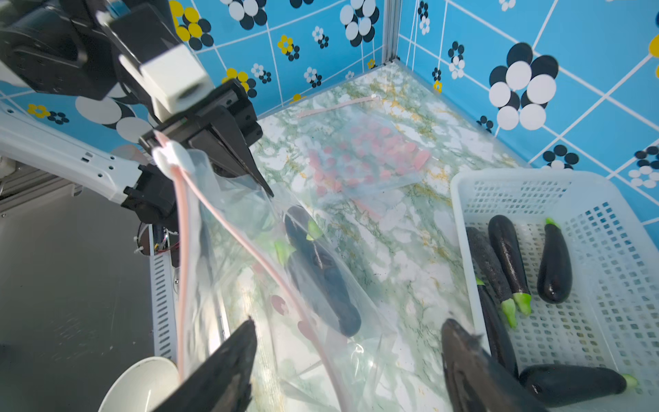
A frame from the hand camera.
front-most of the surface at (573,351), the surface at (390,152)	The surface at (573,351).
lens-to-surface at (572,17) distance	384mm.
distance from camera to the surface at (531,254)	441mm.
